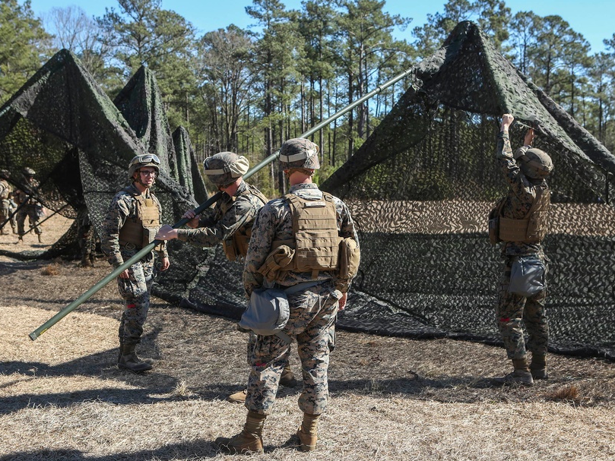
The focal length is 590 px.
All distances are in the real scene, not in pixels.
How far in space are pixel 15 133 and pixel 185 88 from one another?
34.5 m

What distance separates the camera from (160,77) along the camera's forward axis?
39.9 metres

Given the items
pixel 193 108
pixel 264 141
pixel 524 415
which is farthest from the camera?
pixel 264 141

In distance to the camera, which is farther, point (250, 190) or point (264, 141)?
point (264, 141)

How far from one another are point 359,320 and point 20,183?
6.42 metres

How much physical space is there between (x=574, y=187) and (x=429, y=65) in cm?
185

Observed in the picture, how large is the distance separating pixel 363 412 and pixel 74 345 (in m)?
3.35

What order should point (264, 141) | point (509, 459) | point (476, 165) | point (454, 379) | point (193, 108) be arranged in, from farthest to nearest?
1. point (264, 141)
2. point (193, 108)
3. point (476, 165)
4. point (454, 379)
5. point (509, 459)

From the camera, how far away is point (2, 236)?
1628 cm

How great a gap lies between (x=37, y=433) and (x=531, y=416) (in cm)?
331

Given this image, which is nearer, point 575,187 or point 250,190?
point 250,190

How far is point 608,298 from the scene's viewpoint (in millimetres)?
5561

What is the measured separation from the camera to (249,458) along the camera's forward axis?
11.3 ft

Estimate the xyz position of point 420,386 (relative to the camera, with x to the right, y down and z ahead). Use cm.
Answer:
(92, 128, 483)

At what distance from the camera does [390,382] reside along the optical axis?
16.1 feet

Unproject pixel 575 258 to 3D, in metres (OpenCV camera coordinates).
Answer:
(2.59, 0.27, 5.68)

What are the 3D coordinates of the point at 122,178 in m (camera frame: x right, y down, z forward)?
(-2.65, -0.74, 8.44)

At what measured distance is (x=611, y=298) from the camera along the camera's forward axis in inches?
219

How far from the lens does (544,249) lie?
229 inches

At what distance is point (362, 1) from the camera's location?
39.3 metres

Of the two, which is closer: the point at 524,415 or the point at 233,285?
the point at 524,415

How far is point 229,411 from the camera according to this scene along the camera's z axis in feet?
13.9

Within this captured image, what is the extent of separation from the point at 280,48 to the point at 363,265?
109 ft
